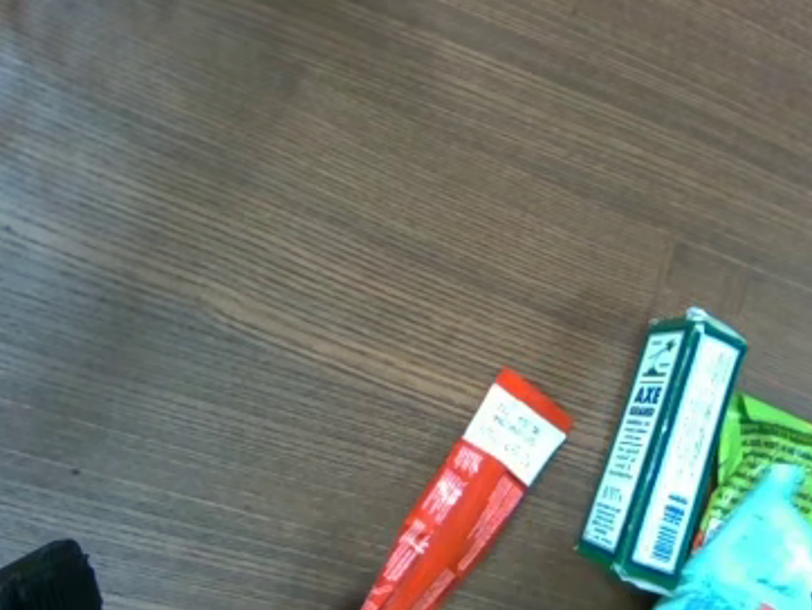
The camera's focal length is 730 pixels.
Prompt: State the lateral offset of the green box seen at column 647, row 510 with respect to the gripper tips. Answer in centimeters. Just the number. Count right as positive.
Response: 6.4

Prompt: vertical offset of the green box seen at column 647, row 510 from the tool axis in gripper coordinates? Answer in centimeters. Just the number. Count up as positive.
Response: -9.5

